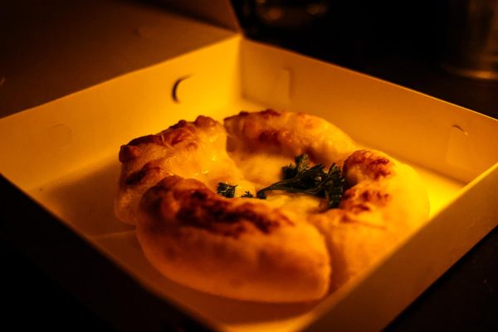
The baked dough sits 43.9 cm from the camera.
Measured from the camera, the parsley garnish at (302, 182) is 50.6 cm away.
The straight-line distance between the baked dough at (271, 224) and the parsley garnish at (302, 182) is 7.2 cm.
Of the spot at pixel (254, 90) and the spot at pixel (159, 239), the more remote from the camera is the spot at pixel (254, 90).
